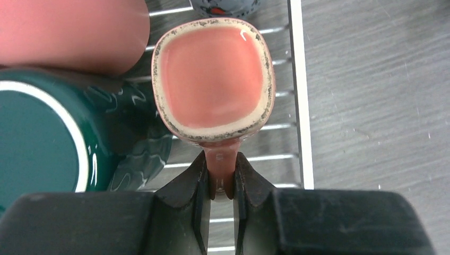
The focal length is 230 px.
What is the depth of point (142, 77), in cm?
21.5
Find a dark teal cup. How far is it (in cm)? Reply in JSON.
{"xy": [86, 135], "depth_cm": 9.8}
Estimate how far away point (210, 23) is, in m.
0.080
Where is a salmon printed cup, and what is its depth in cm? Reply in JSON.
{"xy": [213, 75], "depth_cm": 8.3}
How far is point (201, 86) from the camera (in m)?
0.083
